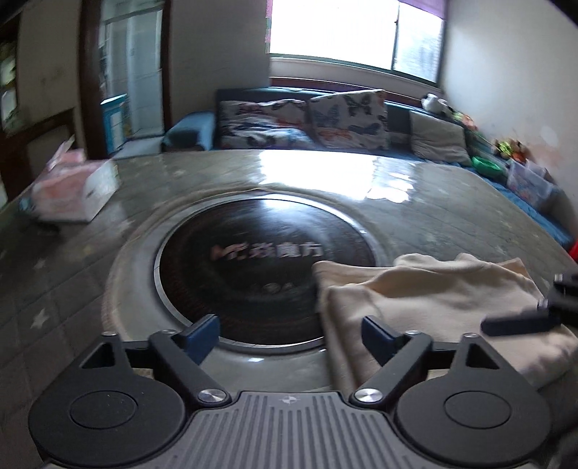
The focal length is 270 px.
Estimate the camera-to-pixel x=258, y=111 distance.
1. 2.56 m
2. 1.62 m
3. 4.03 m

2

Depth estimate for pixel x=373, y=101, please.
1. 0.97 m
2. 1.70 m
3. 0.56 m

2

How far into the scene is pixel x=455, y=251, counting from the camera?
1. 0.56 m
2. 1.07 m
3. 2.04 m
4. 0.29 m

4

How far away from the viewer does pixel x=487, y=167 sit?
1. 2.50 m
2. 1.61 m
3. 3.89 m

2

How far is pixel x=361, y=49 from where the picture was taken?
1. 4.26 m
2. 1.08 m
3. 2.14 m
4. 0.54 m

3

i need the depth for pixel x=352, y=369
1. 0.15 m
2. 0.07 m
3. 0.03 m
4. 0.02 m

1

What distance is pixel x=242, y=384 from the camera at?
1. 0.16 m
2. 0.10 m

1

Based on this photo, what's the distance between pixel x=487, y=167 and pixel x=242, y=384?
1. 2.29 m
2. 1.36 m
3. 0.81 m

1

